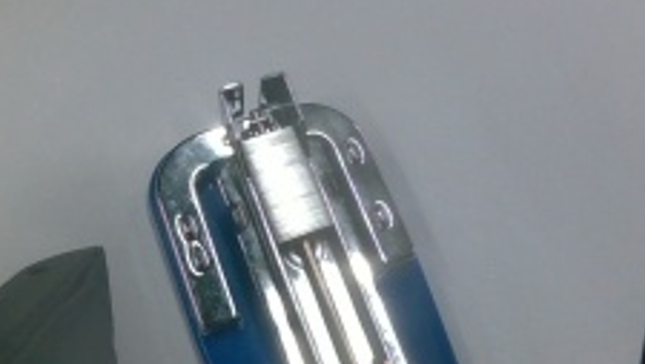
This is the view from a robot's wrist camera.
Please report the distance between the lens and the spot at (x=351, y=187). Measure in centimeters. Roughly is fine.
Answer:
Around 15 centimeters
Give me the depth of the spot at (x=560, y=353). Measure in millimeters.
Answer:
Around 157 millimeters
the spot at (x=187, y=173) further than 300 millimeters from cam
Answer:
No
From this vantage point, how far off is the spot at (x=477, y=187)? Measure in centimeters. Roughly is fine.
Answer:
Around 17 centimeters
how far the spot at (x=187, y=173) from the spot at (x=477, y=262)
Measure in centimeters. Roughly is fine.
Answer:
Around 8 centimeters
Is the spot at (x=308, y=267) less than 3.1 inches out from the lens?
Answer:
No
